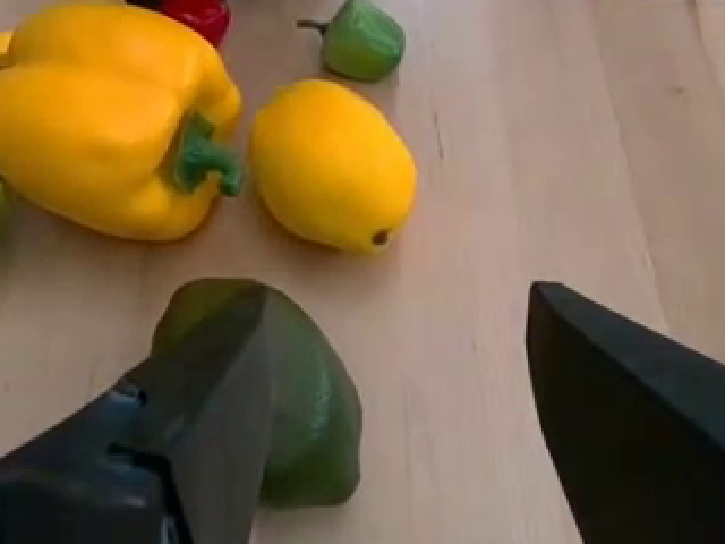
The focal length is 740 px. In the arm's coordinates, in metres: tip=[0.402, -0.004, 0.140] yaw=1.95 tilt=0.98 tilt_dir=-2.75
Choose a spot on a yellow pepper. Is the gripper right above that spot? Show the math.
Yellow pepper: pixel (109, 105)
Going straight down, the gripper lands at: (361, 533)
Offset right in the image ~ -0.077 m
Offset up in the image ~ 0.106 m
Image right, in the arm's axes = (cos(yaw), sin(yaw)) = (cos(1.95), sin(1.95)) = (-0.370, 0.929)
Image up, in the arm's axes = (-sin(yaw), cos(yaw)) = (-0.929, -0.370)
Move = offset right * image right + offset up * image up = -0.077 * (-0.370, 0.929) + 0.106 * (-0.929, -0.370) = (-0.070, -0.111) m
New position = tip + move = (0.402, -0.004) + (-0.070, -0.111) = (0.332, -0.115) m
Distance to move = sqrt((-0.070)**2 + (-0.111)**2) = 0.131 m
Lined up (within 0.02 m)? 0.131 >= 0.02, so no
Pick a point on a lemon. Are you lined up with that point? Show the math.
Lemon: pixel (331, 162)
Going straight down, the gripper lands at: (361, 533)
Offset right in the image ~ -0.008 m
Offset up in the image ~ 0.103 m
Image right, in the arm's axes = (cos(yaw), sin(yaw)) = (cos(1.95), sin(1.95)) = (-0.370, 0.929)
Image up, in the arm's axes = (-sin(yaw), cos(yaw)) = (-0.929, -0.370)
Move = offset right * image right + offset up * image up = -0.008 * (-0.370, 0.929) + 0.103 * (-0.929, -0.370) = (-0.093, -0.046) m
New position = tip + move = (0.402, -0.004) + (-0.093, -0.046) = (0.309, -0.050) m
Distance to move = sqrt((-0.093)**2 + (-0.046)**2) = 0.104 m
Lined up (within 0.02 m)? 0.104 >= 0.02, so no
